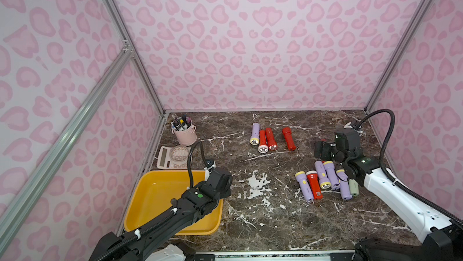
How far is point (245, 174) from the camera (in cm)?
97.9
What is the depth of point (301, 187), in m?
0.917
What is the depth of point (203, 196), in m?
0.611
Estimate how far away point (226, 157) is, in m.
1.041
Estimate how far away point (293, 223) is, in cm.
84.2
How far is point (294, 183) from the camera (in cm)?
94.7
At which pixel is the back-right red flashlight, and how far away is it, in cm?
(286, 131), 109.9 cm
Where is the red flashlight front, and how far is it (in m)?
(313, 181), 0.929 m
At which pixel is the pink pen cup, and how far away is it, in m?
(187, 137), 1.056 m
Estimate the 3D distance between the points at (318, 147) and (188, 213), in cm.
48.0
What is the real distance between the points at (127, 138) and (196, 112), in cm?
38.4
